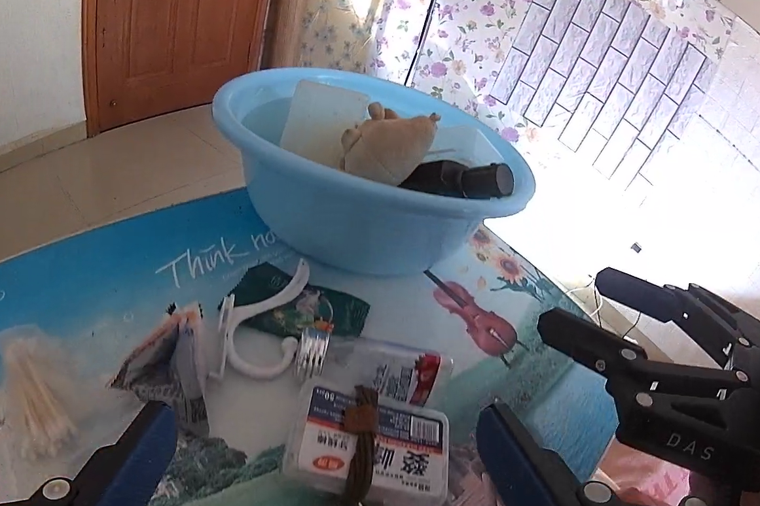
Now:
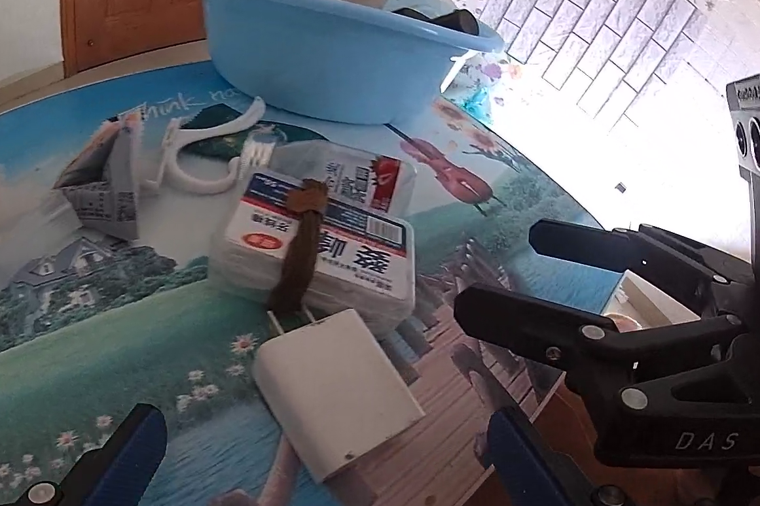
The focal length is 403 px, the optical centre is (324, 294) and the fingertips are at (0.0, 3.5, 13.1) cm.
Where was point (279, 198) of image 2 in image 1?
[338, 413]
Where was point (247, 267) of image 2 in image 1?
[315, 482]
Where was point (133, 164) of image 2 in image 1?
[198, 365]
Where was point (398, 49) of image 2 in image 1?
[433, 222]
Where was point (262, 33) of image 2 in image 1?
[304, 202]
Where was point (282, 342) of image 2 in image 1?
out of view
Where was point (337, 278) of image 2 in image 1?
[388, 487]
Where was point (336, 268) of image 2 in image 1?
[387, 478]
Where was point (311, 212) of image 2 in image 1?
[367, 434]
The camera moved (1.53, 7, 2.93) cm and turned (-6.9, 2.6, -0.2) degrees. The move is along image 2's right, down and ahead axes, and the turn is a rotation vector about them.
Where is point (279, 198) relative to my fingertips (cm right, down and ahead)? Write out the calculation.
Match in image 1: (338, 413)
Lens distortion: small
Without the rotation = (338, 413) rotated by (6.9, -2.6, 0.2) degrees = (319, 362)
Parallax in y = 362 - 198 = 164 px
Pixels from centre = 362 - 294 = 68 px
Depth = (focal length · move down - pixels from centre · move ahead) / parallax = (403 · 7 - 68 · 2.93) / 164 = (2821 - 199.24) / 164 = 2621.76 / 164 = 16.0 cm
Right of the camera = (x - centre x) · depth / focal length = (279 - 324) · 16.0 / 403 = -1.8 cm
Down from the camera = (y - centre y) · depth / focal length = (198 - 294) · 16.0 / 403 = -3.8 cm
Offset = (right, down, depth) - fingertips = (-1.8, -3.8, 16.0) - (0.0, 3.5, 13.1) = (-1.8, -7.3, 2.9) cm
If I closed now, would that point be between the fingertips? no
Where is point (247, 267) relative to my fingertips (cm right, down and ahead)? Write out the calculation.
Match in image 1: (315, 482)
Lens distortion: too large to triangulate
Depth ≈ 13.7 cm
Right of the camera = (x - centre x) · depth / focal length = (247 - 324) · 13.7 / 403 = -2.6 cm
Down from the camera = (y - centre y) · depth / focal length = (267 - 294) · 13.7 / 403 = -0.9 cm
Offset = (right, down, depth) - fingertips = (-2.6, -0.9, 13.7) - (0.0, 3.5, 13.1) = (-2.6, -4.4, 0.6) cm
If I closed now, would that point be between the fingertips? no
